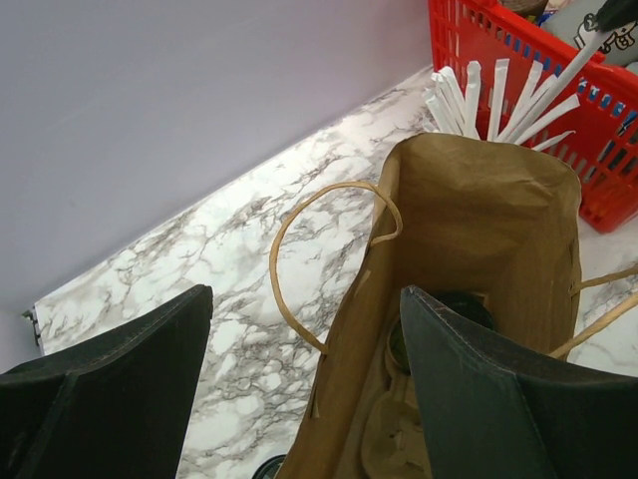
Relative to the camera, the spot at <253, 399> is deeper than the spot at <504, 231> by 18.3 cm.
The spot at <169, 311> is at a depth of 11.2 cm.
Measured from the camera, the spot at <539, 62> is 43.6 cm away.
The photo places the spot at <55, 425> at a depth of 6.2 cm.
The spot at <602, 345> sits 47.8 cm from the camera.
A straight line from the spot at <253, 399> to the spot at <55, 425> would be 49.5 cm long.
